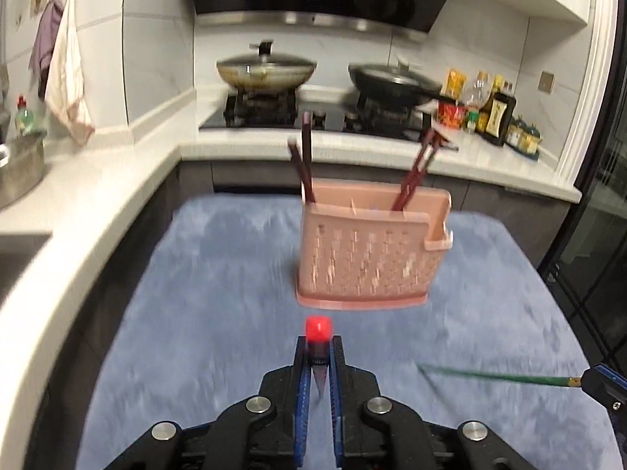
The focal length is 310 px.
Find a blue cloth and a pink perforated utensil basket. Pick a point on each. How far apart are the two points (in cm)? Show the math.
Blue cloth: pixel (213, 318), depth ≈ 36.8 cm
Pink perforated utensil basket: pixel (367, 257), depth ≈ 35.1 cm
Gap across the image ≈ 20.2 cm
Depth gap = 36.8 - 35.1 = 1.7 cm
Total distance = √(gap across the image² + depth gap²) = √(20.2² + 1.7²) = 20.3 cm
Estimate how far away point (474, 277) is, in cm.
47.3
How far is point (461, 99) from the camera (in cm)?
110.7
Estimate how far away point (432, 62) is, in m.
1.034
